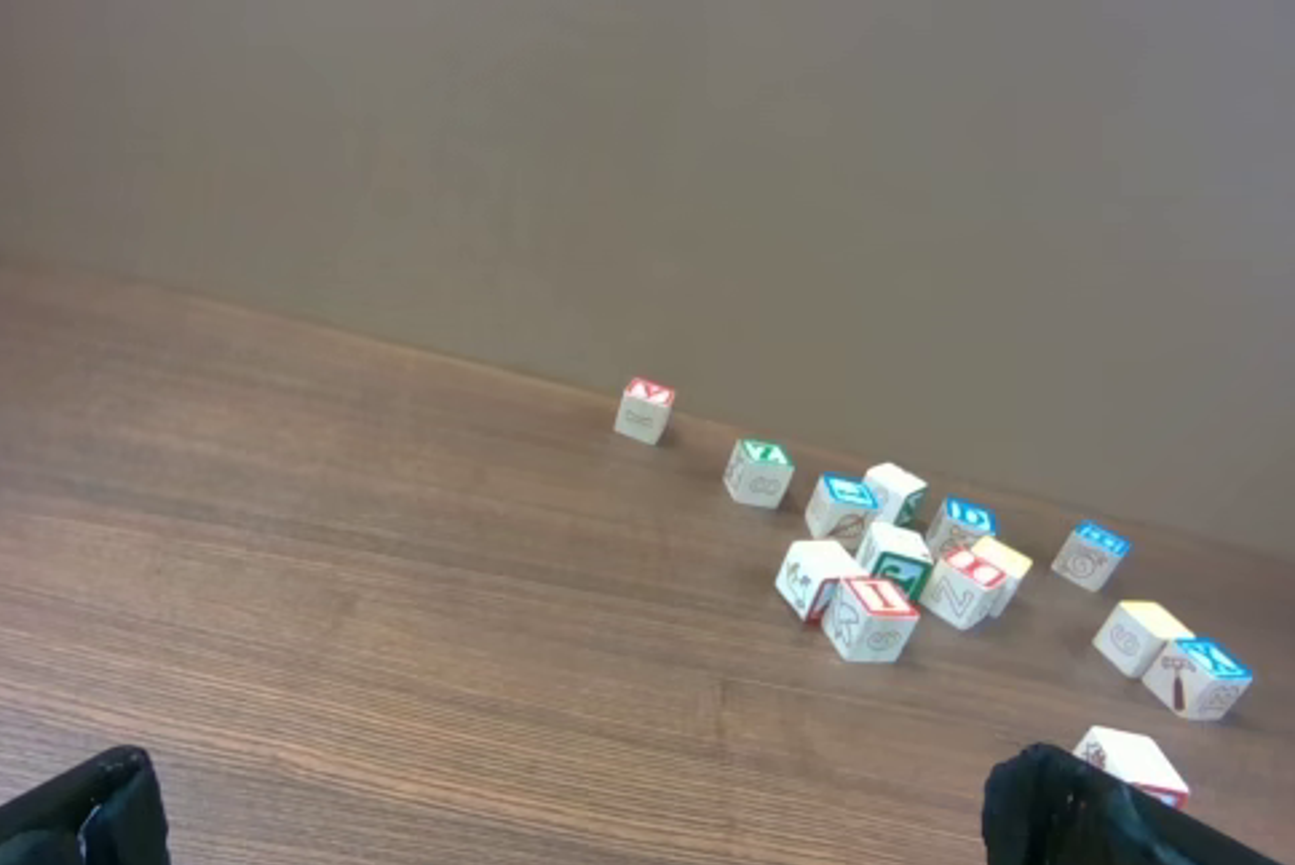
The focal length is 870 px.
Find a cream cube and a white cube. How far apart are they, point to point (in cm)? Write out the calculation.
Cream cube: pixel (817, 566), depth ~ 43.9 cm
White cube: pixel (1143, 627), depth ~ 46.7 cm
Offset in the image plane ~ 18.8 cm
Depth offset = 46.7 - 43.9 = 2.8 cm
Distance = sqrt(offset in the image plane**2 + depth offset**2) = sqrt(18.8**2 + 2.8**2) = 19.0 cm
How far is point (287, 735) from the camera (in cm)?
30.7
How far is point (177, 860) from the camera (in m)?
0.256
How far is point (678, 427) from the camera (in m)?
0.610
